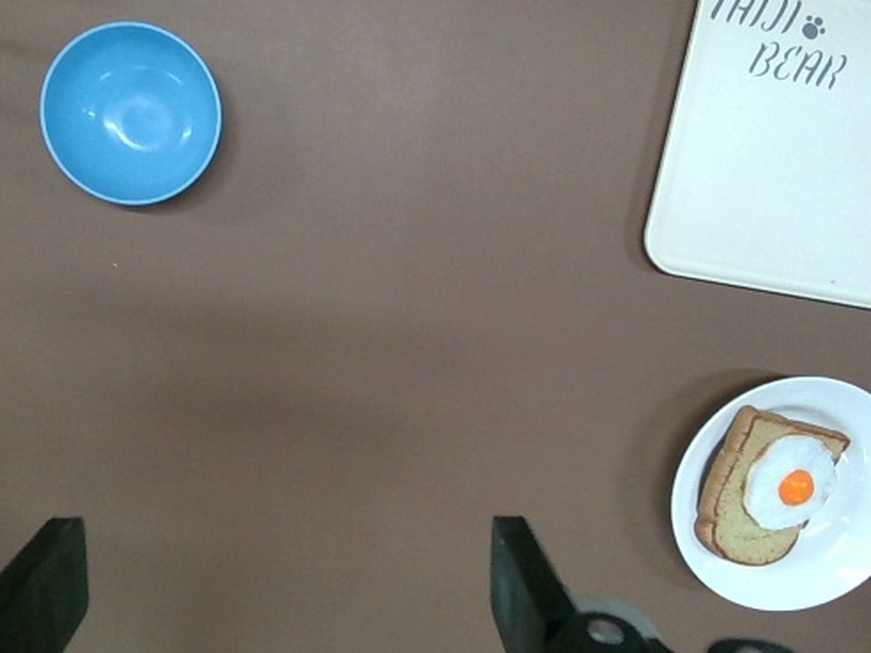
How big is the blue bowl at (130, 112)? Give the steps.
True size ≈ 13.6 cm
Opposite edges: (131, 23), (131, 204)
Size in pixels = 204 - 23 = 181 px
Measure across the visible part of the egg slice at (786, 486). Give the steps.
True size ≈ 8.7 cm
Opposite edges: (758, 522), (821, 443)
Size in pixels = √((821 - 758)² + (522 - 443)²) = 101 px
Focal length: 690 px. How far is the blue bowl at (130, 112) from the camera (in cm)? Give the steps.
Distance from the camera = focal length · true size / size in pixels = 690 · 13.6 / 181 = 51.8 cm
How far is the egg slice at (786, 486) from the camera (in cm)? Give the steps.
Distance from the camera = focal length · true size / size in pixels = 690 · 8.7 / 101 = 59.4 cm
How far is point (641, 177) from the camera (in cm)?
58.6
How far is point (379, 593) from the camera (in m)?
0.629
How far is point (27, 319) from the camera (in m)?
0.579
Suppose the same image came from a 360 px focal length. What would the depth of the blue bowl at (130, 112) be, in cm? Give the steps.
Distance from the camera = focal length · true size / size in pixels = 360 · 13.6 / 181 = 27.0 cm
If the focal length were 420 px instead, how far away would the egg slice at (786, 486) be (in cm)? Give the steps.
Distance from the camera = focal length · true size / size in pixels = 420 · 8.7 / 101 = 36.2 cm
